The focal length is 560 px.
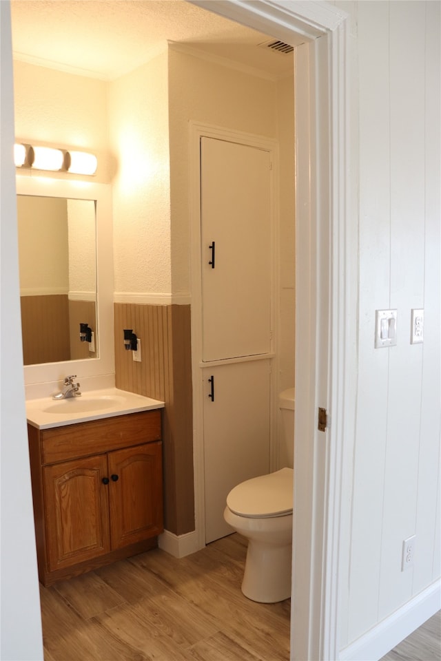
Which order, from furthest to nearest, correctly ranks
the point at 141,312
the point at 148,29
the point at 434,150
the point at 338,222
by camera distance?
the point at 141,312 → the point at 148,29 → the point at 434,150 → the point at 338,222

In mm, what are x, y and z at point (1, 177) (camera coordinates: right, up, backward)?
(-409, 286, -1043)

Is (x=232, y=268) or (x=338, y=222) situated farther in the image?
(x=232, y=268)

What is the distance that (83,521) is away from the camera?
2.60 meters

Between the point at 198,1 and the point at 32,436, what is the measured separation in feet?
6.24

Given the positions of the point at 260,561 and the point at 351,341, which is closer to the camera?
the point at 351,341

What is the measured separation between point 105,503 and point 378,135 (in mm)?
2002

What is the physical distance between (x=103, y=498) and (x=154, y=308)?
96 cm

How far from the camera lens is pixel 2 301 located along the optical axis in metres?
1.05

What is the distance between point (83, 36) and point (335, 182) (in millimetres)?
1554

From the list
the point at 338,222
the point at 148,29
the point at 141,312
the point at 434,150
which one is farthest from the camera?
the point at 141,312

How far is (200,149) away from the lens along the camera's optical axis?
2826 mm

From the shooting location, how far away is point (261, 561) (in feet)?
8.09

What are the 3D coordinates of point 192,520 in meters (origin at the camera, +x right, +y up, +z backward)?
(-0.15, -0.99, -2.90)

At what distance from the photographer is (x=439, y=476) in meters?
2.27

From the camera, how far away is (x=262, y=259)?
10.4 feet

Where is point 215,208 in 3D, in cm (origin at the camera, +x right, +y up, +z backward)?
(-3, 64, -292)

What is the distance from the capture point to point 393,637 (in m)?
2.08

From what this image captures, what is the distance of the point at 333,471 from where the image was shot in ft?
5.77

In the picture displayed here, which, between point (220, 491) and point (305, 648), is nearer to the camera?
point (305, 648)

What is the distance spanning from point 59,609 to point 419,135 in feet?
7.88

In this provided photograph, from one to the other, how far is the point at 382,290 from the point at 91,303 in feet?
5.74

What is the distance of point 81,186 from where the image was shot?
2994 millimetres
